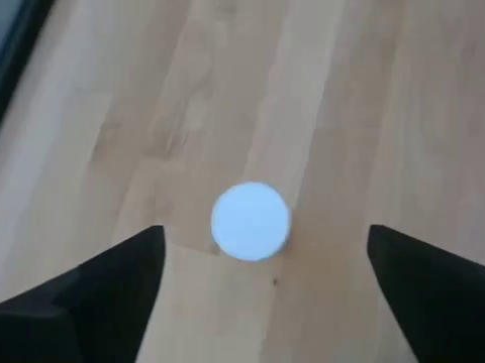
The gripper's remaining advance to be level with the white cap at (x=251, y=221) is 6.7cm.
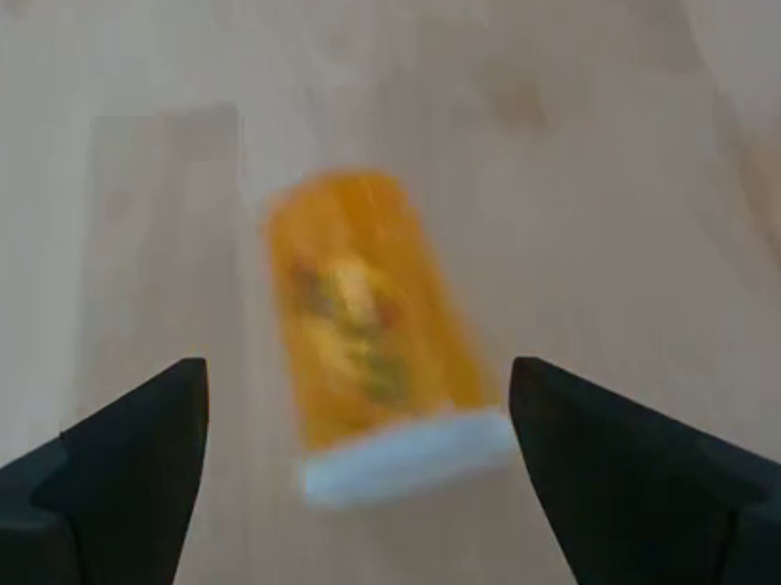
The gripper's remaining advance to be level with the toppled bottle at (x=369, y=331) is 2.3cm.
